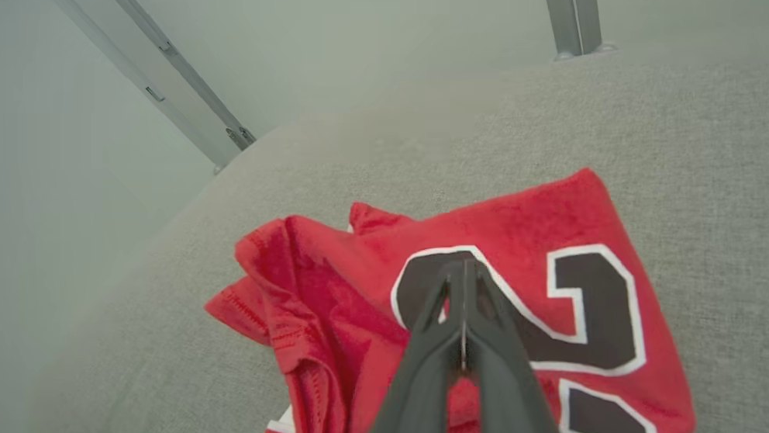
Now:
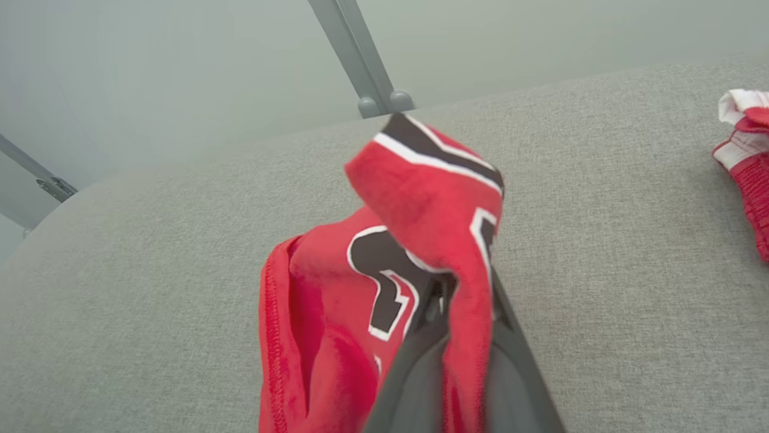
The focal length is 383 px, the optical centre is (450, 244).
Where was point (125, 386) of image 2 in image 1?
hidden
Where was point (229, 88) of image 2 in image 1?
[419, 39]
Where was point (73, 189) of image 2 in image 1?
[253, 138]
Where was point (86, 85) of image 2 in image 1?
[286, 36]
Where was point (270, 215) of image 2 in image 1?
[536, 134]
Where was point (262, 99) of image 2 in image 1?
[450, 52]
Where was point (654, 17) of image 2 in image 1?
out of view
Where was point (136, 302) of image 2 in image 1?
hidden
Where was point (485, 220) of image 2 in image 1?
moved
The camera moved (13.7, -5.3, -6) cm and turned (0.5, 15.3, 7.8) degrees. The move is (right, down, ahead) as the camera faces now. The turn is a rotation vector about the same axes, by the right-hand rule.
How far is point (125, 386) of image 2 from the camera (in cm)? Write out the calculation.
In image 1: hidden, so can't triangulate
Estimated depth ≈ 26.9 cm
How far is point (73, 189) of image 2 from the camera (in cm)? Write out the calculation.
In image 1: (253, 138)
Lens distortion: too large to triangulate
Estimated depth ≈ 106.8 cm
